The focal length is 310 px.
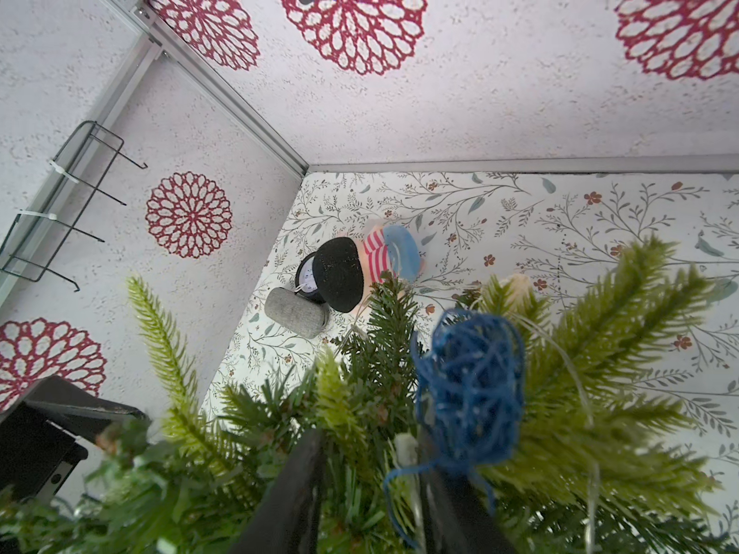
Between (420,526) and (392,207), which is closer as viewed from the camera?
(420,526)

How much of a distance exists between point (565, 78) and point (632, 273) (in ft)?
1.20

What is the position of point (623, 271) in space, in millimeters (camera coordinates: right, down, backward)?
(98, -2, -119)

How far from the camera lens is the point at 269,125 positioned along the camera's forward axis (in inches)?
28.50

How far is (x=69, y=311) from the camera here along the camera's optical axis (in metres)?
0.55

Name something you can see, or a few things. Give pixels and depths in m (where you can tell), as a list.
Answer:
- grey cylinder [297, 312]: 0.576 m
- blue ball [468, 388]
- striped plush toy [386, 257]: 0.467 m

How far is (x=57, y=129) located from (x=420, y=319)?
25.27 inches

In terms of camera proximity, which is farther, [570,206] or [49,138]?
[49,138]

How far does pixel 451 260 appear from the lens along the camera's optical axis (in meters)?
0.49

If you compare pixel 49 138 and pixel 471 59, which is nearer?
pixel 471 59

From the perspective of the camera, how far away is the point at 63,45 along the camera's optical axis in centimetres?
47.6

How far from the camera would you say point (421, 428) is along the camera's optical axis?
94 mm

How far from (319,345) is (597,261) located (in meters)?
0.44

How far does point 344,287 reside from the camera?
486 millimetres

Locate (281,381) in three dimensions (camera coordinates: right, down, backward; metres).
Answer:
(-0.166, 0.183, -0.588)

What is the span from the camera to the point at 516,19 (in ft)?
1.09

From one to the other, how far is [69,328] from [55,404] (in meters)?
0.47

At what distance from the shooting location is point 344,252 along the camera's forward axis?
1.604 ft
